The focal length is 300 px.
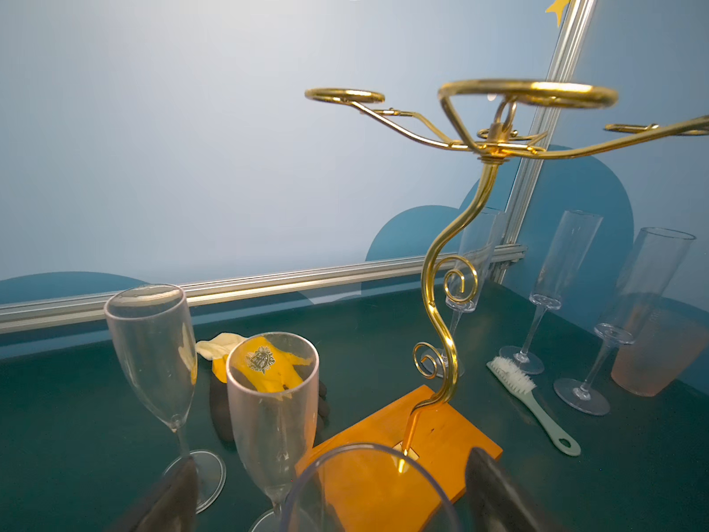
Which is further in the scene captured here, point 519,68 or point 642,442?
point 519,68

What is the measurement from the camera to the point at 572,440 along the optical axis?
1.321 feet

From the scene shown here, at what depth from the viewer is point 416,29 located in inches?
21.61

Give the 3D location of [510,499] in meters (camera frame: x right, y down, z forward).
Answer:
(0.035, 0.049, 0.066)

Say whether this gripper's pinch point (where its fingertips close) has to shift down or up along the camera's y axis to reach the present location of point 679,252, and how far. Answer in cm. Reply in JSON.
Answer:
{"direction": "up", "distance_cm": 7.2}

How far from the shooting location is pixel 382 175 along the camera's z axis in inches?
24.35

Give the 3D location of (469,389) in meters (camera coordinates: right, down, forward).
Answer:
(0.176, 0.179, 0.463)

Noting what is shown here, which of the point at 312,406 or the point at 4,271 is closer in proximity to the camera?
the point at 312,406

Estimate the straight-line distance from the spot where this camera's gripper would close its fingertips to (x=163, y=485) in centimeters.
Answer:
4.6

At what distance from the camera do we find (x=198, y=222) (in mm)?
479

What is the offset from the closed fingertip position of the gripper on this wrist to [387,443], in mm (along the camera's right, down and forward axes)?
(47, 134, 248)

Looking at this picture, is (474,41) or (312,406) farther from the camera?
(474,41)

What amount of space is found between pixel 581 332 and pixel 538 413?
1.028ft

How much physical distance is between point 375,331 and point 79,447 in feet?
1.49

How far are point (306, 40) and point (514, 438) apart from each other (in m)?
0.60

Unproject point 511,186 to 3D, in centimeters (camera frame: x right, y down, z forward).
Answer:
(38.9, -17.9, 80.7)

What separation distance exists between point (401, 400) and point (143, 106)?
510mm

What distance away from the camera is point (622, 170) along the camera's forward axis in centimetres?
65.3

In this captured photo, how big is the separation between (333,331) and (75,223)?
1.391 ft

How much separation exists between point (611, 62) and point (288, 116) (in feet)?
2.08

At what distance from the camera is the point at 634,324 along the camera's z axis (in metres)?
0.40

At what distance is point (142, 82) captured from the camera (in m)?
0.39

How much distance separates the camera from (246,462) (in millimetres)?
146

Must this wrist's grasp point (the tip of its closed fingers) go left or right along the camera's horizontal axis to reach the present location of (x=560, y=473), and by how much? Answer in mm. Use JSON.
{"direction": "right", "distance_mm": 253}

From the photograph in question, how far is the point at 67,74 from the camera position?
35.5 centimetres

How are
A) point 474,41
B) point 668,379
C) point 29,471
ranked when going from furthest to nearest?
point 474,41, point 668,379, point 29,471

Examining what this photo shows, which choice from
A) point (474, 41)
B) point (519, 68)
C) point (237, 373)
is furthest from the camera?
point (519, 68)
